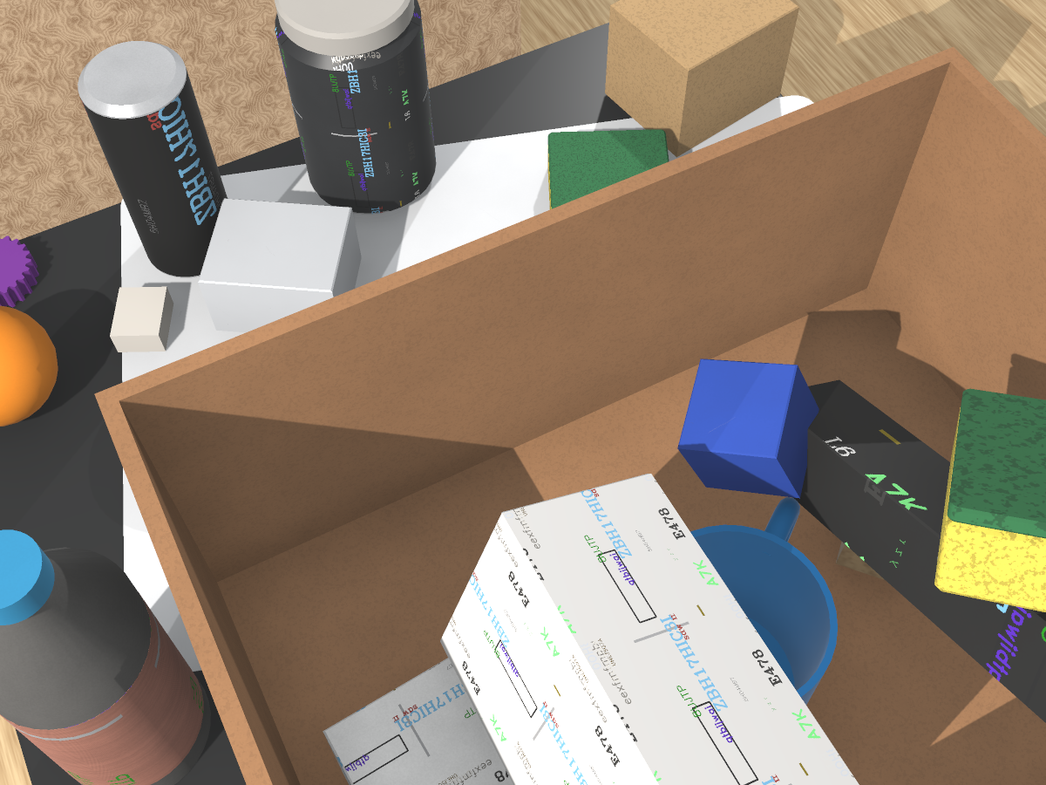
What depth does the camera see the cube located at [749, 426] at? Answer in a sentence. -> The cube located at [749, 426] sits about 0.514 m away.
Does the can fit in 0.03 m of space side to side? (Y/N) -> N
How far should the jaws open to grab the cube located at [749, 426]? Tell me briefly. -> Somewhere near 0.053 m.
I'm curious how long the can is. Answer in a sentence. -> It measures roughly 0.123 m.
